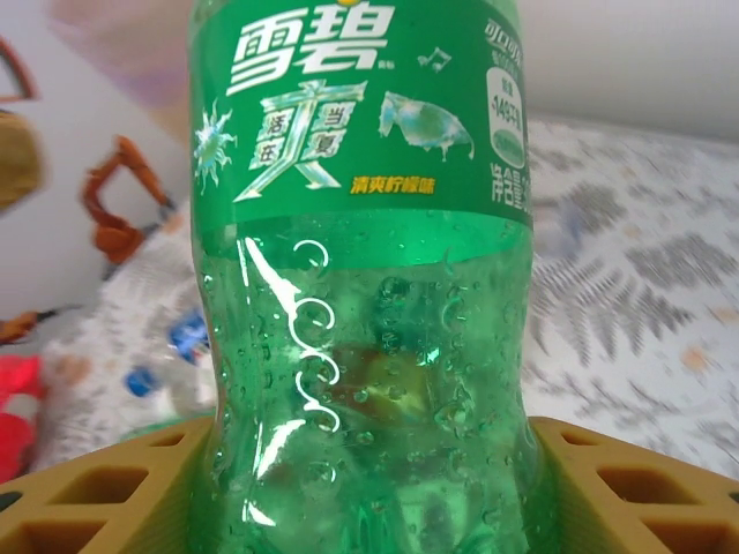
Quick one: depth of the spot at [113, 435]? Roughly is fine. Answer: 496 millimetres
What distance is there between the spot at [442, 88] and the spot at [54, 212]? Roughly is fine. Answer: 756 millimetres
Let me check the distance from the spot at [405, 403] to the spot at [483, 82]. Roughly is fine. Answer: 47 millimetres
If I'm looking through this camera, how far away is the spot at [54, 212]? Roughly is fine. Answer: 653 millimetres
How far are the spot at [113, 435] and the spot at [519, 465] from each other? Roughly is fine. Answer: 547 millimetres
Would you say the spot at [390, 239] lies more than 90 millimetres from where the camera is? (yes/no) Answer: No
